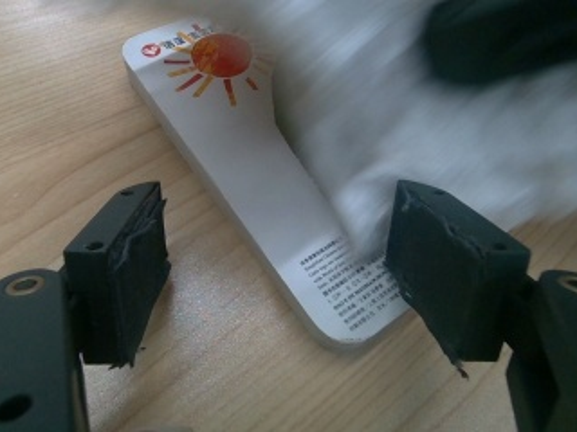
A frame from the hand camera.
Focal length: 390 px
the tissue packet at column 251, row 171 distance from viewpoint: 12 cm
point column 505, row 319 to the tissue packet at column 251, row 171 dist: 7 cm
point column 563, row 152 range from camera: 10 cm
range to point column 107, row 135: 13 cm
